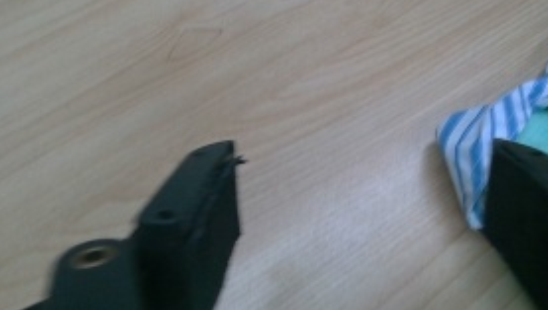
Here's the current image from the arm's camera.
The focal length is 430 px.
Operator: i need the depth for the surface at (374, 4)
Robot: 8.8 inches
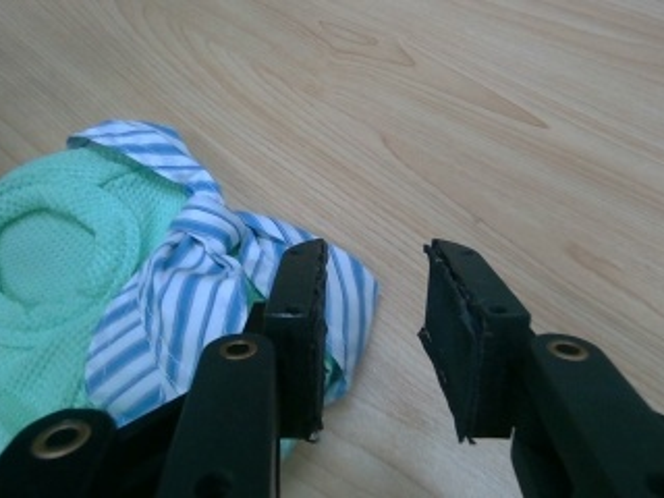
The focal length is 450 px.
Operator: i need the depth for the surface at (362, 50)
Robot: 9.2 inches
